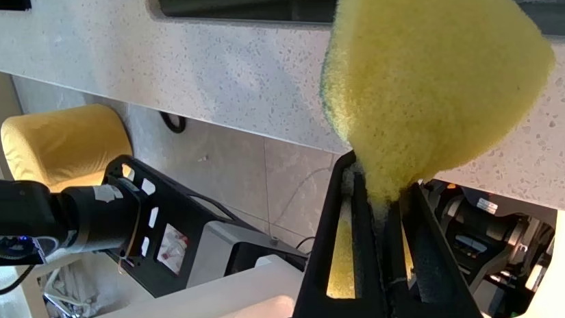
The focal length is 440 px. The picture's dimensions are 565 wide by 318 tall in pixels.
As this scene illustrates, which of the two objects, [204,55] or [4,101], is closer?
[204,55]

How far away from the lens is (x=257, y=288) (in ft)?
1.374

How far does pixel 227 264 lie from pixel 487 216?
2.251 ft

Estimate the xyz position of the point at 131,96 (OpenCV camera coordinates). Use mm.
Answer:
(-179, -73, 553)

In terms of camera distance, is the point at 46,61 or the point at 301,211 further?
the point at 301,211

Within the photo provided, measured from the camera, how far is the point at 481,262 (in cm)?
91.2

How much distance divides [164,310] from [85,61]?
39.2 centimetres

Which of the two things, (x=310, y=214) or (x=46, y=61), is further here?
(x=310, y=214)

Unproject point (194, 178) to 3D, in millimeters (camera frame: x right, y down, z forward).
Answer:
(-388, 94, 2022)

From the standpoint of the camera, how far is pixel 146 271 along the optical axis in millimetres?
608

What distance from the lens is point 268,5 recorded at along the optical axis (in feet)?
1.755

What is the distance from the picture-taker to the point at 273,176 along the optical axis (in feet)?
5.511

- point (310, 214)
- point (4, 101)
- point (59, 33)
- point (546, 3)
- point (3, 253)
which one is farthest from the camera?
point (4, 101)

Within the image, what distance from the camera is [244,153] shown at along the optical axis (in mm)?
1760

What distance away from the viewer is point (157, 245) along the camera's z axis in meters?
0.596

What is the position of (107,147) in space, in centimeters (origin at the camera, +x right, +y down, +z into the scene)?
(-83.7, -5.1, 222.0)

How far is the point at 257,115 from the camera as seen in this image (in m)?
0.414

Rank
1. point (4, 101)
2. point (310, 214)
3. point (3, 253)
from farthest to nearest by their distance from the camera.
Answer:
point (4, 101) > point (310, 214) > point (3, 253)

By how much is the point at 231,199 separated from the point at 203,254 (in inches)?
53.06

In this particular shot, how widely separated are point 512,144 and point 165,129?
1.948 meters

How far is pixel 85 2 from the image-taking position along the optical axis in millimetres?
566

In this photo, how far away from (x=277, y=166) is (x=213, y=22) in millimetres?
1241

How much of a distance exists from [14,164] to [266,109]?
6.571 feet
